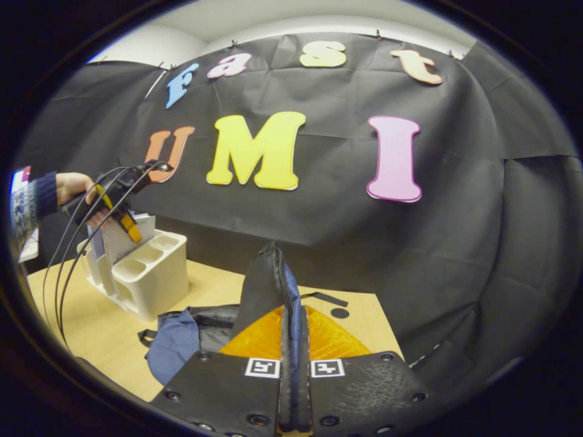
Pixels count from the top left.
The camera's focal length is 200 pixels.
The depth of the spot at (x=152, y=335) is 276 mm.
Between the spot at (x=358, y=172) and the spot at (x=187, y=148), the one lying at greater depth is the spot at (x=187, y=148).
The actual distance between the spot at (x=152, y=335) and the spot at (x=157, y=323) is close to 61 mm.
The spot at (x=421, y=246) lies at roughly 528 mm from the camera.
The photo places the spot at (x=157, y=323) at a depth of 332 mm.
